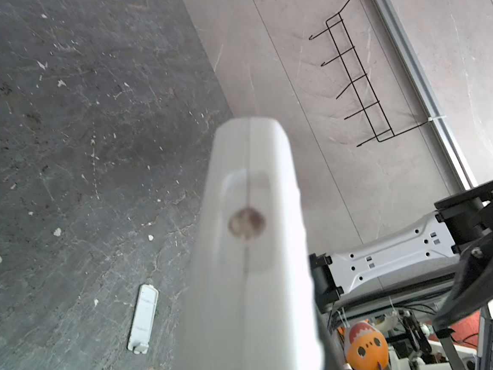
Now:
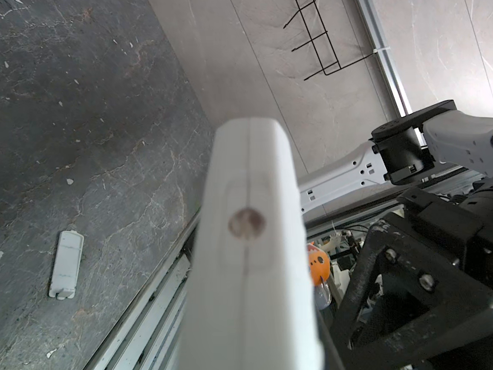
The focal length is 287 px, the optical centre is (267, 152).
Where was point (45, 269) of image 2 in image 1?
[127, 321]
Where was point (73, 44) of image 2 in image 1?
[160, 117]
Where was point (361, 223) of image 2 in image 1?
[424, 302]
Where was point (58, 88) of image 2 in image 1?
[147, 154]
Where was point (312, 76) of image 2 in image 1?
[365, 143]
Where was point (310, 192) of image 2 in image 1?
[369, 259]
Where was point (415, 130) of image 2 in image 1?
[483, 201]
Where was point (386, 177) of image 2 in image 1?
[454, 249]
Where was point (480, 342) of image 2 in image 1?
moved
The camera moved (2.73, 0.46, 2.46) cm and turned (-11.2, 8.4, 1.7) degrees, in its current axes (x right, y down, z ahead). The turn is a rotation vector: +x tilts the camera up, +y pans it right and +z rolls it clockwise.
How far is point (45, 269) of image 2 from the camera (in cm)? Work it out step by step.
Match in image 1: (127, 321)
Lens distortion: small, but non-square pixels can throw off triangulation
Depth by eye ≈ 27.2 cm
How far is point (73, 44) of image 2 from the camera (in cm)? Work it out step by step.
Match in image 1: (160, 117)
Lens distortion: small, but non-square pixels can throw off triangulation
Depth by eye ≈ 41.7 cm
